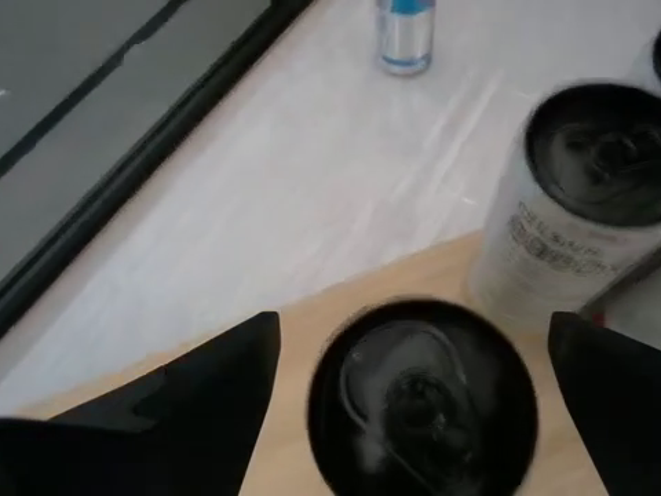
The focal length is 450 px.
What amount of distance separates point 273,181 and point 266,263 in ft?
0.245

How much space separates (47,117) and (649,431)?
1.872 m

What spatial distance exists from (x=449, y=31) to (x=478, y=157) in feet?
0.504

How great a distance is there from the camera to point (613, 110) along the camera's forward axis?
131 mm

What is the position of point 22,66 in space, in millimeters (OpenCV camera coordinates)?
(-1102, -651, 1697)

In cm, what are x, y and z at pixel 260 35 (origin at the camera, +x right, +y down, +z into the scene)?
(-6.5, -20.2, 43.1)

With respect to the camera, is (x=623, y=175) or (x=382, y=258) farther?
(x=382, y=258)

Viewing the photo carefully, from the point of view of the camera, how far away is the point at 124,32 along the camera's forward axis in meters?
1.710

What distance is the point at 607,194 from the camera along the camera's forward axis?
0.395 feet

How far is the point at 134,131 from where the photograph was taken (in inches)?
59.15

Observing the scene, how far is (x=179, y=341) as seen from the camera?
32.3 cm

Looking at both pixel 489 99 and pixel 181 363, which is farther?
pixel 489 99

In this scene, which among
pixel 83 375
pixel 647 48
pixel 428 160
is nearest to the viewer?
pixel 647 48

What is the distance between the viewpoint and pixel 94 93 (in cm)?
160.1

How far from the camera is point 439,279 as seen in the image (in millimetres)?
269

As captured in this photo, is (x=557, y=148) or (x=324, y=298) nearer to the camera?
(x=557, y=148)

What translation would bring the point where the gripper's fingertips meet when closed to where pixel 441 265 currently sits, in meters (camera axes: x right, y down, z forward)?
(0.049, -0.009, 0.165)

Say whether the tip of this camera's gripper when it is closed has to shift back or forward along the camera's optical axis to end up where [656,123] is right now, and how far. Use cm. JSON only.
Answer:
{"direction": "forward", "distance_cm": 1.9}

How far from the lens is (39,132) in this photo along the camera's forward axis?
155.7 centimetres

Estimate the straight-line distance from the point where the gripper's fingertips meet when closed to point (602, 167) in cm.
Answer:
7.6

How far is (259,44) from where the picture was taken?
0.431m

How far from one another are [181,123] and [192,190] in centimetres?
6.6

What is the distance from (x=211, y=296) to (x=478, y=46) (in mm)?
334

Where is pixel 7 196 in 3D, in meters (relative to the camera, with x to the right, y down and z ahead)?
(-0.996, -0.159, 1.462)

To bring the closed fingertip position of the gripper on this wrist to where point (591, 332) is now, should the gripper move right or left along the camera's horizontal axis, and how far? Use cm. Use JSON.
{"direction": "right", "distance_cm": 3.3}

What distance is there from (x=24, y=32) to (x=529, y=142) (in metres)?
2.178

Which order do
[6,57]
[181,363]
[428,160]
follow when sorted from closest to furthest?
[181,363] → [428,160] → [6,57]
